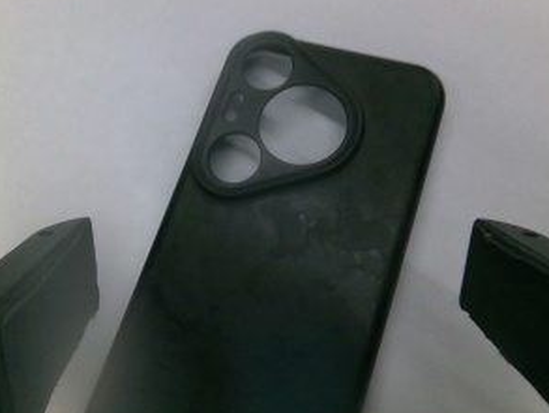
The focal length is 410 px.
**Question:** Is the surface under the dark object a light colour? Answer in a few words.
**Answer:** Yes, it's pale.

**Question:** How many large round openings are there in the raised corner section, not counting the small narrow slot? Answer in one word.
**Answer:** Three

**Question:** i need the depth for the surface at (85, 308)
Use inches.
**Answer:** about 3.4 inches

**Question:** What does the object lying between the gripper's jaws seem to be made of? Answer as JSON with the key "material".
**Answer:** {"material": "plastic"}

